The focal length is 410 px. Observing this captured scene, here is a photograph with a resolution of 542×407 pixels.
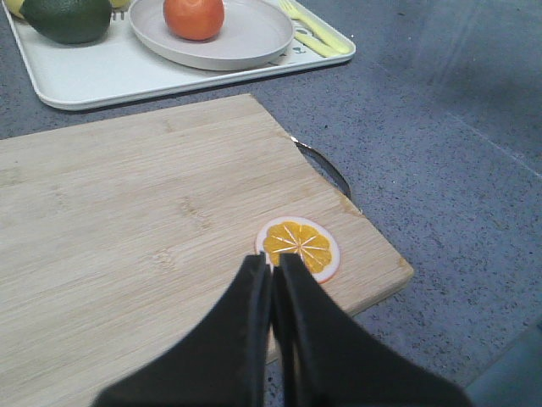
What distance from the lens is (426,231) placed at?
34.1 centimetres

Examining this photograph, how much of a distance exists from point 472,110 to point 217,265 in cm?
37.9

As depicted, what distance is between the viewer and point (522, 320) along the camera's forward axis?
0.29 meters

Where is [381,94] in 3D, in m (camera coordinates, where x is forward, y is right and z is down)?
(0.493, 0.130, -0.106)

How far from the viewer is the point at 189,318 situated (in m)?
0.24

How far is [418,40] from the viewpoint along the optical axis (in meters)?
0.62

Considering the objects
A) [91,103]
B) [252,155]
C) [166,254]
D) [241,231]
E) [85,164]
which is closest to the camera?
[166,254]

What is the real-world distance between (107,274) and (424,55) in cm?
51.7

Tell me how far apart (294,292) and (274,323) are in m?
0.02

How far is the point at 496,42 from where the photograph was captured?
2.169 ft

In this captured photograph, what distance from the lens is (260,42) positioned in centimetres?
53.8

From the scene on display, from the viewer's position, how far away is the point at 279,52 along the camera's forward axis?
0.49 metres

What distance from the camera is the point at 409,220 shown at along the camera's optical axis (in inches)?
13.68

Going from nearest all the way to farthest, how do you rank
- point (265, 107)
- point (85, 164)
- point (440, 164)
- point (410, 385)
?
point (410, 385) → point (85, 164) → point (440, 164) → point (265, 107)

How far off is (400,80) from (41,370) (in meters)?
0.48

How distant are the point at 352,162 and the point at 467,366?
0.19m

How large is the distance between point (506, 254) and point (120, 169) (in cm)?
31.1

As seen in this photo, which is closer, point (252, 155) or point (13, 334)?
point (13, 334)

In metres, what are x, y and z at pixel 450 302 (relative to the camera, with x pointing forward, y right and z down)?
(0.294, 0.126, 0.083)

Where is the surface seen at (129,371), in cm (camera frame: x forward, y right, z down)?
(21.7, -7.4, 9.7)

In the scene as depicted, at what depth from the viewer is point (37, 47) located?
1.478 feet

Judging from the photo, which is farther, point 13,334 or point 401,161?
point 401,161

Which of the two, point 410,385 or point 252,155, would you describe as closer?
point 410,385
